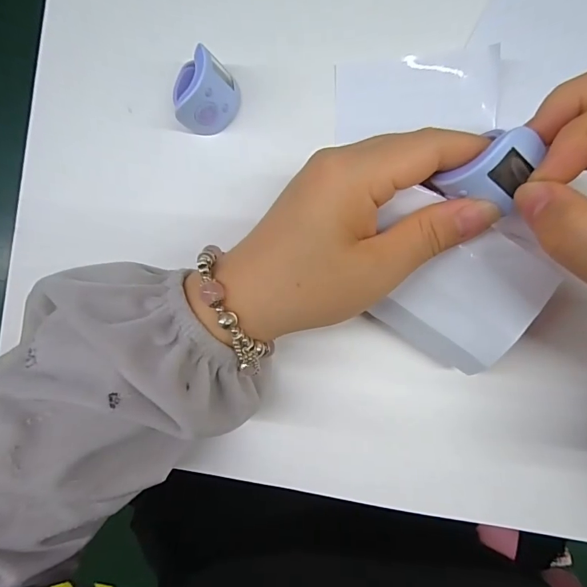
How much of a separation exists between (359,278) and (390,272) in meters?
0.014

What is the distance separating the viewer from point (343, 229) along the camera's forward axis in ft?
0.509

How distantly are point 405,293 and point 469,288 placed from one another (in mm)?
28

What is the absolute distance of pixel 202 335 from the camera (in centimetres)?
16.8

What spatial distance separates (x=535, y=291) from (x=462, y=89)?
0.394ft

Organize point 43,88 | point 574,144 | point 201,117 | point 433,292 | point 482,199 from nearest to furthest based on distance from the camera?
1. point 574,144
2. point 482,199
3. point 433,292
4. point 201,117
5. point 43,88

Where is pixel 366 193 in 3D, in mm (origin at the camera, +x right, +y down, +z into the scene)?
(28, -38, 155)

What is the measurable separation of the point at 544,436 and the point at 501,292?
0.096m

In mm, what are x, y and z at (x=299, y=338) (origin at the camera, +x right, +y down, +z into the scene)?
(3, 25, 224)

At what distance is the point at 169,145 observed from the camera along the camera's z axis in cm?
29.3

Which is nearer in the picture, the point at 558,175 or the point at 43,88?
the point at 558,175

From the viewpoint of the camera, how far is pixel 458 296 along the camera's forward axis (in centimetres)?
18.6

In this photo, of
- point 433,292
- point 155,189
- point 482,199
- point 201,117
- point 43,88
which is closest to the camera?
point 482,199

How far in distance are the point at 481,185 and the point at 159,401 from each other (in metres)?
0.152

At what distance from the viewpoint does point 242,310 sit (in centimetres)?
16.9

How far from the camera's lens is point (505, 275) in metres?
0.179

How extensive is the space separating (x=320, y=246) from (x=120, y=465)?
130 millimetres

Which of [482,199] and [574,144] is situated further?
[482,199]

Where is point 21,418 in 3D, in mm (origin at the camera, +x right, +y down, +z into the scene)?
(-112, 52, 167)

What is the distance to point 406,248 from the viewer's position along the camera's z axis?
6.45 inches

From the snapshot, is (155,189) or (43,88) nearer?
(43,88)

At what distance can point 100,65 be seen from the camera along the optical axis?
263 mm

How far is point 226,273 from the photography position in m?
0.175
